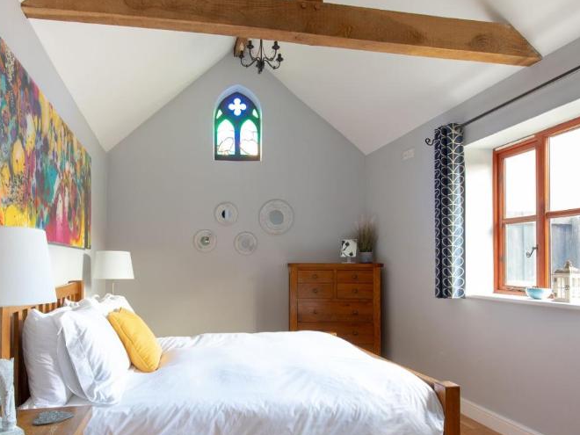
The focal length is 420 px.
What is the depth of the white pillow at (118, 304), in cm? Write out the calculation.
Opposite edges: (100, 304), (130, 305)
Actual size ≈ 19.7 cm
Apparent size = sqrt((130 - 100)^2 + (305 - 304)^2) = 30 px
Depth = focal length * actual size / apparent size = 420 * 19.7 / 30 = 275.8 cm
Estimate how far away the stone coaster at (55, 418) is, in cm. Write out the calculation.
Opposite edges: (32, 420), (73, 413)
Actual size ≈ 14.4 cm
Apparent size = sqrt((73 - 32)^2 + (420 - 413)^2) = 42 px
Depth = focal length * actual size / apparent size = 420 * 14.4 / 42 = 144.0 cm
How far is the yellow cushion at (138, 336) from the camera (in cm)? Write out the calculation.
Opposite edges: (121, 307), (154, 371)
Actual size ≈ 39.2 cm
Apparent size = sqrt((154 - 121)^2 + (371 - 307)^2) = 72 px
Depth = focal length * actual size / apparent size = 420 * 39.2 / 72 = 228.7 cm
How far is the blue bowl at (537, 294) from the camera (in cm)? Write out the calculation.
Opposite edges: (525, 292), (551, 294)
Actual size ≈ 17.2 cm
Apparent size = sqrt((551 - 525)^2 + (294 - 292)^2) = 26 px
Depth = focal length * actual size / apparent size = 420 * 17.2 / 26 = 277.8 cm
